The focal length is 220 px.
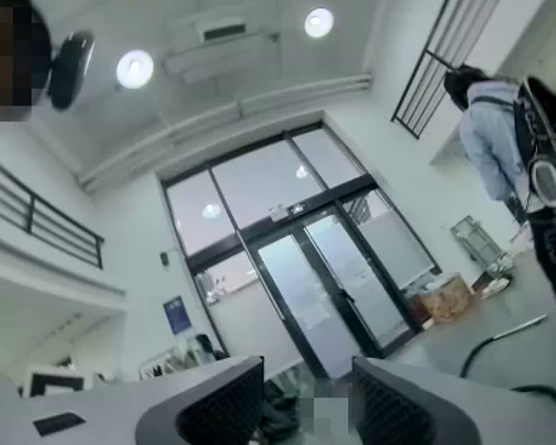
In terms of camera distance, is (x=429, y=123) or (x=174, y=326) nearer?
(x=174, y=326)

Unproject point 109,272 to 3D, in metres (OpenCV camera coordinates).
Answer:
(-2.712, 0.721, 3.007)

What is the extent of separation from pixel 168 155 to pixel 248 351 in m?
3.749

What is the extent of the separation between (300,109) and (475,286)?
15.082 feet

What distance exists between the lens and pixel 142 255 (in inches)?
122.23

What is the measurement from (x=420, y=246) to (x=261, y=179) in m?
3.011

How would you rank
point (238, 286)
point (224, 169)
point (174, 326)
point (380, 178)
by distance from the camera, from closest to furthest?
point (174, 326) → point (238, 286) → point (380, 178) → point (224, 169)

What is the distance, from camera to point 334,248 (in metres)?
3.207

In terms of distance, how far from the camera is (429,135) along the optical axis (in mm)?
3365

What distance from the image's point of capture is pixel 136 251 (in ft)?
10.317

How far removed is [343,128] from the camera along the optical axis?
13.297ft

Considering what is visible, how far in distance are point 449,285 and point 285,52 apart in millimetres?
5048

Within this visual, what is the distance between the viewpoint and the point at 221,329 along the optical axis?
2.808m

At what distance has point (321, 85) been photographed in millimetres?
4193

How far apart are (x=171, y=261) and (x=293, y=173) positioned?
2516 millimetres

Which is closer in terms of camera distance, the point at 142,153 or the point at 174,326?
the point at 174,326

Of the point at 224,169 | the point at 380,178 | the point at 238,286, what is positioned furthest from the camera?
the point at 224,169

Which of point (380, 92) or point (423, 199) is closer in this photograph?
point (423, 199)

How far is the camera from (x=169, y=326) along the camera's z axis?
257.0cm

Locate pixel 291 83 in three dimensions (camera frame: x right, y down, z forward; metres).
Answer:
(0.232, -2.950, 4.274)

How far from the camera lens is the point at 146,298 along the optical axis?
2783 mm

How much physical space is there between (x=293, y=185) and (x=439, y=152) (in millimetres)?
2793

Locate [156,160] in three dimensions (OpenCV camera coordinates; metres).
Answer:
(-2.344, -1.222, 3.983)
